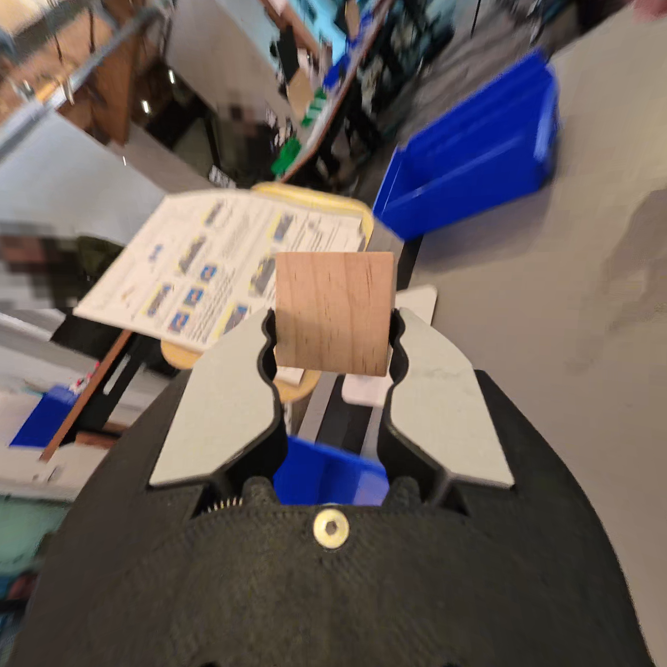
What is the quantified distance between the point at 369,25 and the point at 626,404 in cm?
411.5

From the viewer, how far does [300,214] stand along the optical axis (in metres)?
0.464

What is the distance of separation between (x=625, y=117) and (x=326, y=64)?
3588 mm

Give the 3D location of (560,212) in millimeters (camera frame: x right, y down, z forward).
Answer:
(322, -172, 399)

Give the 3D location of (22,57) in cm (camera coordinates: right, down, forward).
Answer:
(-249.3, -221.8, 223.8)

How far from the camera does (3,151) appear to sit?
10.004ft

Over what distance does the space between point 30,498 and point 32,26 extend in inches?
217.54

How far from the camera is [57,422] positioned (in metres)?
1.133

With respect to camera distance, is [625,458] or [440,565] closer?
[440,565]

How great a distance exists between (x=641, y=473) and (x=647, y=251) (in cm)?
23.4

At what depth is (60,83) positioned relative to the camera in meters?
3.374

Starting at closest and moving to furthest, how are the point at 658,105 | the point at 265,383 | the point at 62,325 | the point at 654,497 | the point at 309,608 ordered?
the point at 309,608, the point at 265,383, the point at 654,497, the point at 658,105, the point at 62,325

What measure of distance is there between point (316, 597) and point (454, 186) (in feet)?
1.814

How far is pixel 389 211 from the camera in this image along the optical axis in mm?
559

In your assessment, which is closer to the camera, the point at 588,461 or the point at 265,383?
the point at 265,383

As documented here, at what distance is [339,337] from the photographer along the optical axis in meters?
0.119

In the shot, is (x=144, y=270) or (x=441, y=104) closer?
(x=144, y=270)

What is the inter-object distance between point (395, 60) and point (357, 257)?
4.663m

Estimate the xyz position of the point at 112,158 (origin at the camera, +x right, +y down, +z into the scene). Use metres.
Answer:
(-3.002, -2.371, 3.785)

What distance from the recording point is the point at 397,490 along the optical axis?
57 millimetres

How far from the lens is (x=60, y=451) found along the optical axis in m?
2.883

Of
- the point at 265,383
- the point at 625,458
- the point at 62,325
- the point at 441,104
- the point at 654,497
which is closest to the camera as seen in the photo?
the point at 265,383

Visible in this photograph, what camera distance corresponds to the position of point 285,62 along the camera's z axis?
2088 mm
